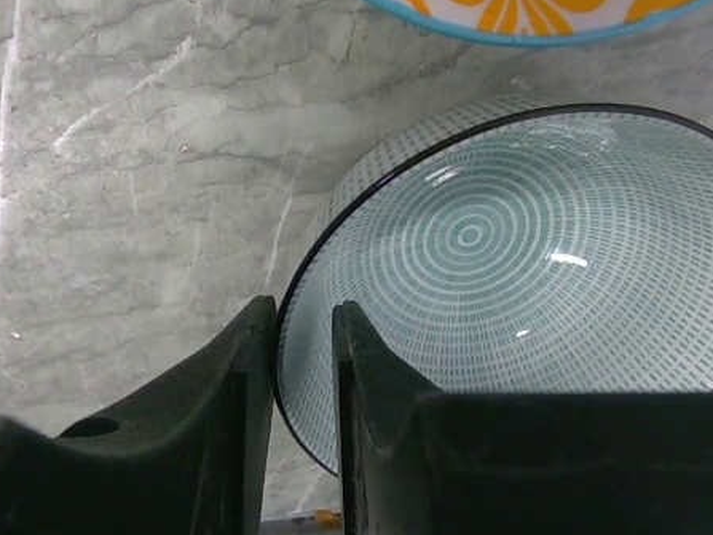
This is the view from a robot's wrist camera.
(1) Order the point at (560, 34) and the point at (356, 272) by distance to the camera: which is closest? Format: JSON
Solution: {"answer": "point at (560, 34)"}
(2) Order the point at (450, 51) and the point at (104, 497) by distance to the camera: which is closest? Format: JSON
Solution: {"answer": "point at (104, 497)"}
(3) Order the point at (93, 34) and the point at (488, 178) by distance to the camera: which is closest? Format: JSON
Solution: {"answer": "point at (93, 34)"}
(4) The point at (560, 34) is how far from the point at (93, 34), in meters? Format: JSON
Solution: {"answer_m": 0.10}
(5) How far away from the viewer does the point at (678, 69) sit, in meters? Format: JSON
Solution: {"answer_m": 0.17}
